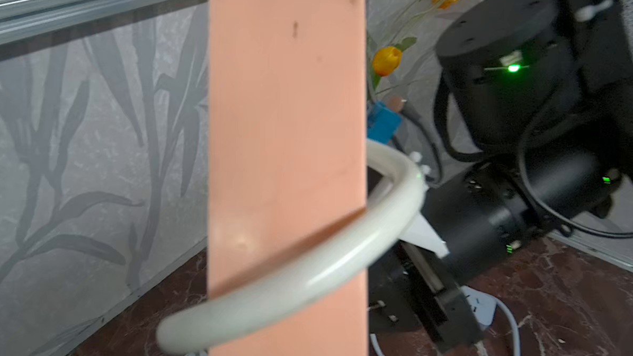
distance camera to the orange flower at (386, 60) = 47.7 cm
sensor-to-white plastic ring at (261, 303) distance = 6.2 cm
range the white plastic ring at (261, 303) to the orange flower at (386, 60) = 48.3 cm
